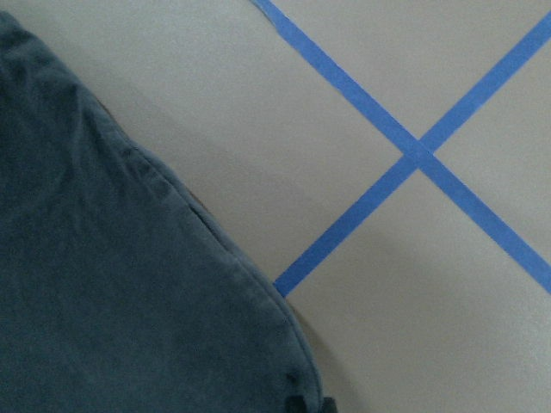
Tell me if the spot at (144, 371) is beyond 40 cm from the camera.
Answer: No
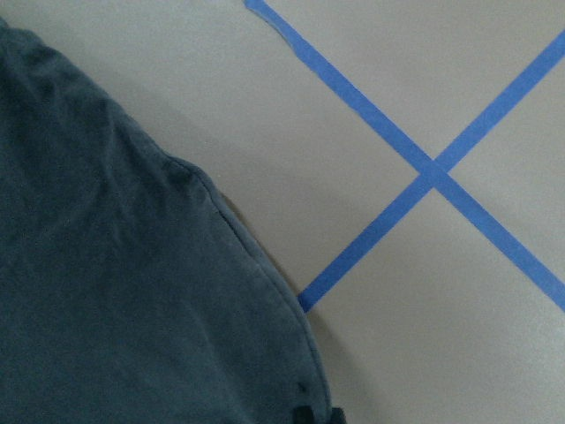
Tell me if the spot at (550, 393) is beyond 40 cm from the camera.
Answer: No
